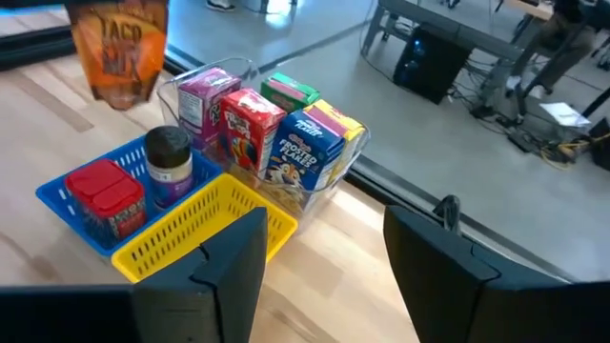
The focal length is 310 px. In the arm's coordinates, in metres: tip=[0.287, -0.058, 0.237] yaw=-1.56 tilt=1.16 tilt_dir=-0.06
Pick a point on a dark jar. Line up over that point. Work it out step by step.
Dark jar: at (169, 157)
Spot straight below the gripper: below the picture
Error right in the picture ≈ -0.124 m
Error up in the picture ≈ 0.165 m
Picture right, in the arm's axes = (cos(yaw), sin(yaw)) = (cos(-1.56), sin(-1.56)) = (0.011, -1.000)
Picture up, in the arm's axes = (-sin(yaw), cos(yaw)) = (1.000, 0.011)
Move = error right · picture right + error up · picture up = -0.124 · (0.011, -1.000) + 0.165 · (1.000, 0.011) = (0.164, 0.126) m
New position = tip + move = (0.287, -0.058) + (0.164, 0.126) = (0.451, 0.068) m
Length of the move = √(0.164² + 0.126²) = 0.207 m
Lined up already (within 0.02 m)? 0.207 ≥ 0.02, so no
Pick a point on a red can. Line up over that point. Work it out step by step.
Red can: at (102, 187)
Spot straight below the gripper: below the picture
Error right in the picture ≈ -0.180 m
Error up in the picture ≈ 0.134 m
Picture right, in the arm's axes = (cos(yaw), sin(yaw)) = (cos(-1.56), sin(-1.56)) = (0.011, -1.000)
Picture up, in the arm's axes = (-sin(yaw), cos(yaw)) = (1.000, 0.011)
Move = error right · picture right + error up · picture up = -0.180 · (0.011, -1.000) + 0.134 · (1.000, 0.011) = (0.132, 0.181) m
New position = tip + move = (0.287, -0.058) + (0.132, 0.181) = (0.419, 0.123) m
Length of the move = √(0.132² + 0.181²) = 0.224 m
Lined up already (within 0.02 m)? 0.224 ≥ 0.02, so no
